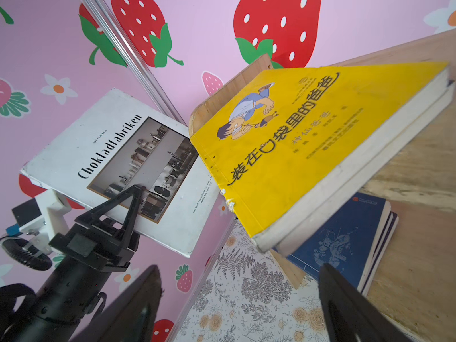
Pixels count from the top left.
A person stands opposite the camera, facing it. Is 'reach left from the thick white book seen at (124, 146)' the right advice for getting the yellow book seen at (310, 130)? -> yes
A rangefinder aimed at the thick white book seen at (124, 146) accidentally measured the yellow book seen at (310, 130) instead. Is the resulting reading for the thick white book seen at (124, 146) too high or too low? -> too low
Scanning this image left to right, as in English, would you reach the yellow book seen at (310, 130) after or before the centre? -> after
